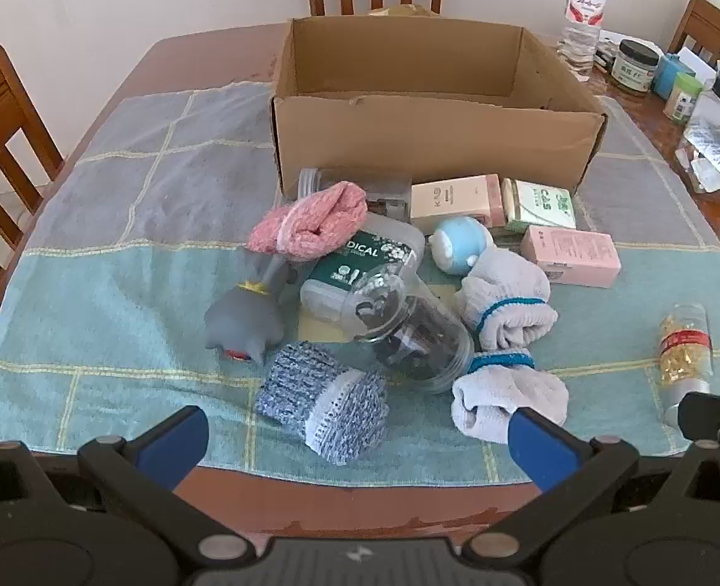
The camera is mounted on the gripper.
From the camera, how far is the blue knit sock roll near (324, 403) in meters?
0.252m
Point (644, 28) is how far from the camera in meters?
1.161m
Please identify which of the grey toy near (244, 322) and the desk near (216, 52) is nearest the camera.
the grey toy
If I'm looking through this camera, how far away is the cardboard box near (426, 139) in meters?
0.364m
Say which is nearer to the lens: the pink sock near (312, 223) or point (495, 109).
the pink sock near (312, 223)
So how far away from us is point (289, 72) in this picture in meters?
0.441m
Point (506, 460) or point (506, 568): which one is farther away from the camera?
point (506, 460)
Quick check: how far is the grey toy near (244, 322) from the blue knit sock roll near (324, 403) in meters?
0.081m
